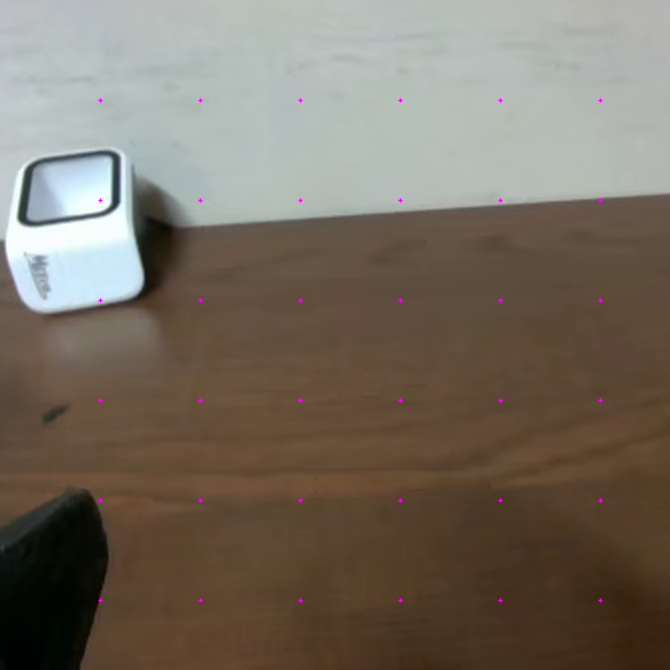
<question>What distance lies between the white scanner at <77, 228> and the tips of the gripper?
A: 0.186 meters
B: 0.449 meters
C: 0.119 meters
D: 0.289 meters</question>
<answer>B: 0.449 meters</answer>
